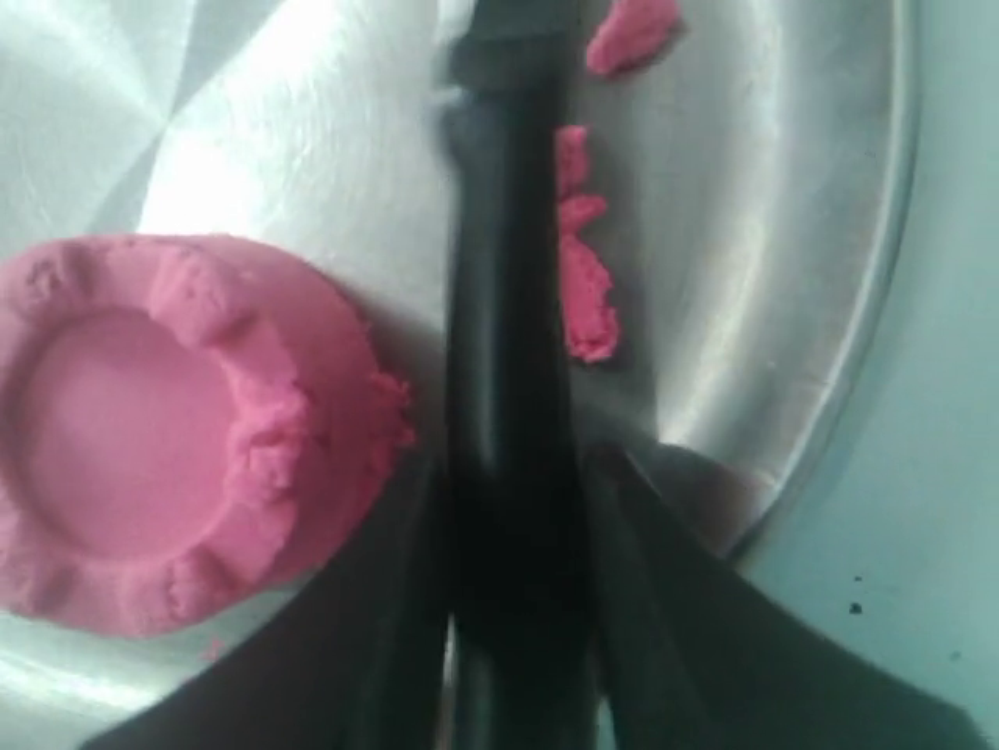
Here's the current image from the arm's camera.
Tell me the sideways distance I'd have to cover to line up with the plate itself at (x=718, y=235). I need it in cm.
3.8 cm to the right

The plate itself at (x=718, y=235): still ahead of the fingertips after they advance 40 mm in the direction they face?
No

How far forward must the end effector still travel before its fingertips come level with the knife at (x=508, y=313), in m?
0.005 m

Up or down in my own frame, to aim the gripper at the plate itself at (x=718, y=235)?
Up

